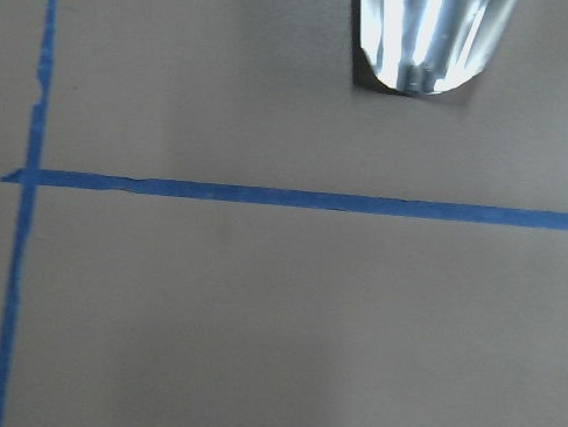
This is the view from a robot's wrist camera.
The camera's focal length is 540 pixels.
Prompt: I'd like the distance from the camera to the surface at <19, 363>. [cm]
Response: 33

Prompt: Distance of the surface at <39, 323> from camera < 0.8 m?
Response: Yes

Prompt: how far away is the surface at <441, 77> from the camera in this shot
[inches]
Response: 13

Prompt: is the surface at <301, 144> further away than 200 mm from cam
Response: Yes

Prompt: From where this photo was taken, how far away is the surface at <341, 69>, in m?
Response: 0.33

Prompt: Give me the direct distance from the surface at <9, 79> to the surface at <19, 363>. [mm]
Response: 177

